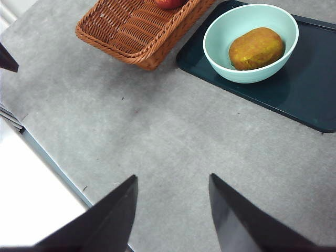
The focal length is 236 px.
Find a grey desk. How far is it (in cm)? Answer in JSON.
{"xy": [173, 131], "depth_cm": 34.8}
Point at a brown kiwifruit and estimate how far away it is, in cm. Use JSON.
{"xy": [256, 48], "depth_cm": 31.5}
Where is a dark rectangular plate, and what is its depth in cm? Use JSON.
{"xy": [294, 94], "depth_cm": 31.8}
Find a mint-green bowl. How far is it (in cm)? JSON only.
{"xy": [226, 23], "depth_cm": 35.2}
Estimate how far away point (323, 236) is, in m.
0.243
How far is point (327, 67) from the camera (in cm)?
32.1
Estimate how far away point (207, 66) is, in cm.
38.4
